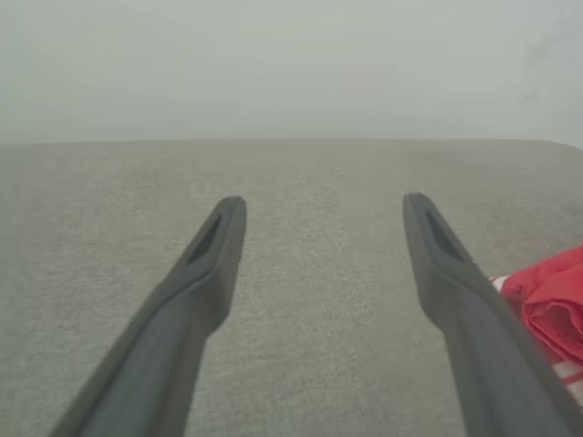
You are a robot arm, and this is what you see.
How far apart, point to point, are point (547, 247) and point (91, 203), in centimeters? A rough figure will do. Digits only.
38
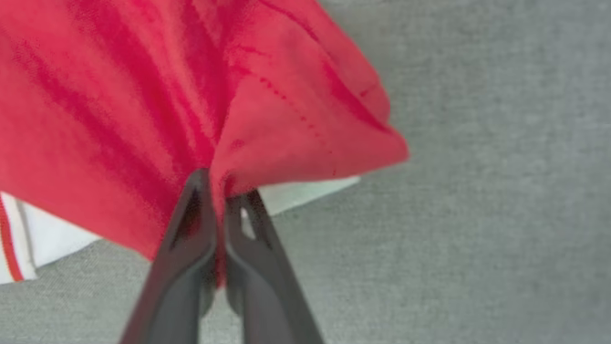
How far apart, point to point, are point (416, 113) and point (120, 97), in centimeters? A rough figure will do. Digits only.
8
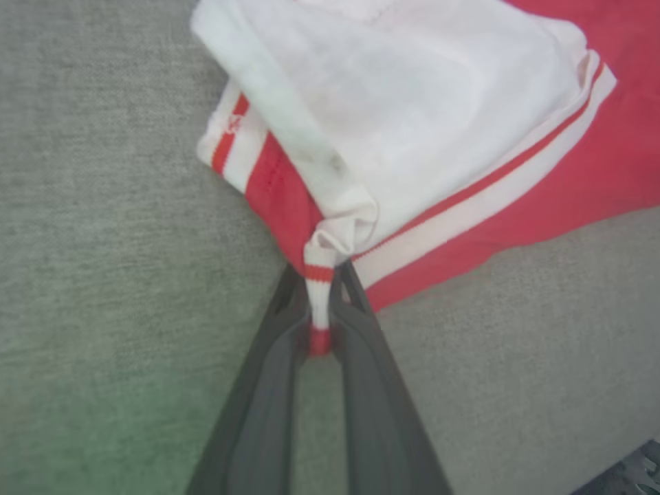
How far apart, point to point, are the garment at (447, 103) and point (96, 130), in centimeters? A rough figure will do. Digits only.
10
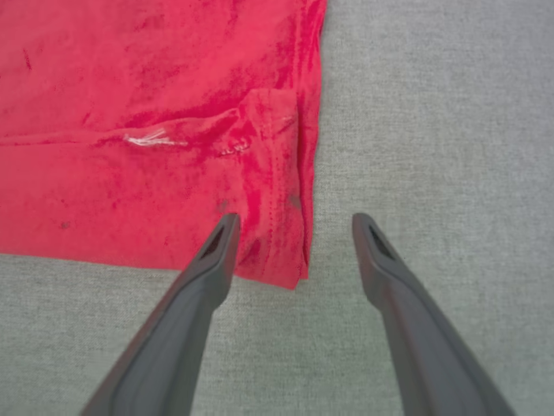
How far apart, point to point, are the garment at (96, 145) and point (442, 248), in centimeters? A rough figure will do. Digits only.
18
